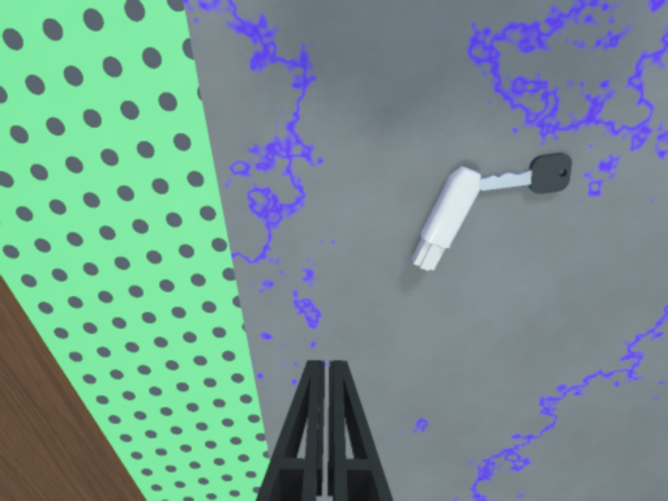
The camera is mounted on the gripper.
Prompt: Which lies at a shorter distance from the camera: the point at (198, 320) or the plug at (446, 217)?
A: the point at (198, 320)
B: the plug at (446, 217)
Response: B: the plug at (446, 217)

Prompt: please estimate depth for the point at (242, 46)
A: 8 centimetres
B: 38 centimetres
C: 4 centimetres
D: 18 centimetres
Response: D: 18 centimetres

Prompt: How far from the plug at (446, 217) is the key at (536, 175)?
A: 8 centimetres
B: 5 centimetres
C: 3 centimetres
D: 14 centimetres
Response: B: 5 centimetres

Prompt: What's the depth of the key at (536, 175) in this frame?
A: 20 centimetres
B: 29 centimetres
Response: A: 20 centimetres

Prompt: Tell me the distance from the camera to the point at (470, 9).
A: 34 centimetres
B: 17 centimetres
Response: B: 17 centimetres

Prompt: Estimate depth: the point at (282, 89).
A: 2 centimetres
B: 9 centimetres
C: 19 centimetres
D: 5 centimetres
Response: C: 19 centimetres

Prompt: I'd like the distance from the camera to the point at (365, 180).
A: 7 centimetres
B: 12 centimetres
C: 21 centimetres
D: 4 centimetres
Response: C: 21 centimetres

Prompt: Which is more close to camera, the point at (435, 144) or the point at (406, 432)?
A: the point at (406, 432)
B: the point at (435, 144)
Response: B: the point at (435, 144)

